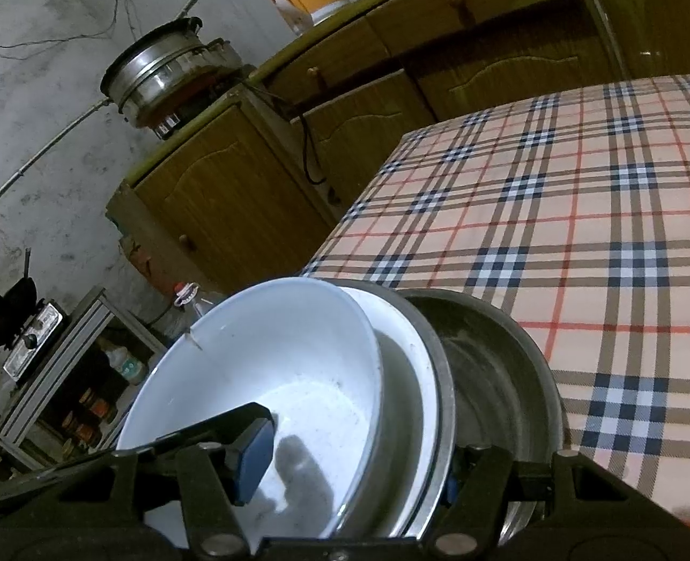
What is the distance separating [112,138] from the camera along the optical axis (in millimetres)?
1695

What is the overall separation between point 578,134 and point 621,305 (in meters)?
0.23

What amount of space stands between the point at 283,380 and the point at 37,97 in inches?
86.68

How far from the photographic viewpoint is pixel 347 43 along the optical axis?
683 mm

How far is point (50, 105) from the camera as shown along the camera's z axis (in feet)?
4.82

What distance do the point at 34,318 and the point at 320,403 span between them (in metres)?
1.42

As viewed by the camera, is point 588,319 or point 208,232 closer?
point 588,319

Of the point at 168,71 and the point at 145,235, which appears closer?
the point at 168,71

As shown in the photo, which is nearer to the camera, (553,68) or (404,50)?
(553,68)

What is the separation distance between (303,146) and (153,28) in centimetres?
125.4

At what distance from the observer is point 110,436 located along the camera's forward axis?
3.648 feet

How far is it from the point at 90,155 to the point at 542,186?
201.9 cm

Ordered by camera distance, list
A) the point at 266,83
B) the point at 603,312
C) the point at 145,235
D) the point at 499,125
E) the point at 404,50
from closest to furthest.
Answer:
the point at 603,312 < the point at 499,125 < the point at 404,50 < the point at 266,83 < the point at 145,235

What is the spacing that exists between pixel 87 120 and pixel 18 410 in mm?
1423

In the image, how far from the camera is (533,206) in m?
0.29

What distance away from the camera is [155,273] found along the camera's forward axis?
1623mm

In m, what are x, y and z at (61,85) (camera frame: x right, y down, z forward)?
(-1.420, -1.061, 1.495)

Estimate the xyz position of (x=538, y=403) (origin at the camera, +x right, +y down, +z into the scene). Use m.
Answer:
(0.084, 0.051, 0.153)

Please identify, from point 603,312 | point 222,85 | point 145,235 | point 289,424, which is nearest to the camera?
point 289,424

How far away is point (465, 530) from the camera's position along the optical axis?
56 mm

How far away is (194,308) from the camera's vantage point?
108.5 centimetres

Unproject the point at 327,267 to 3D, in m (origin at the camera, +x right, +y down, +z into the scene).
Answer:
(-0.016, -0.013, 0.381)

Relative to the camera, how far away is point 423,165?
45.9 centimetres
